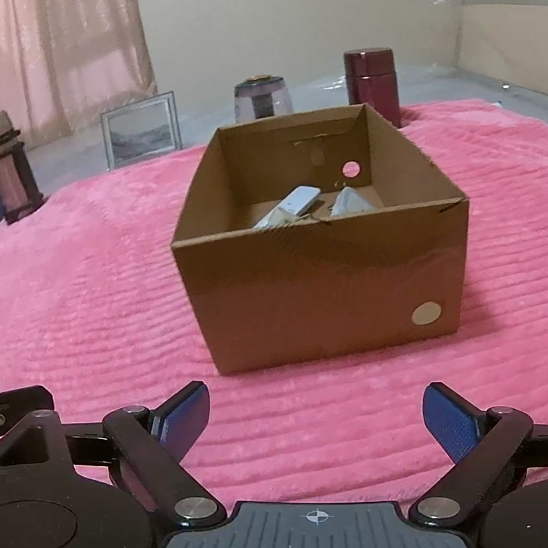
**Find the depth of the open brown cardboard box at pixel (x=318, y=295).**
30.4 centimeters

**The open brown cardboard box at pixel (x=318, y=295): how wide?**
20.9 centimeters

**Depth reading at the maroon canister at pixel (x=374, y=80)?**
78.4 centimeters

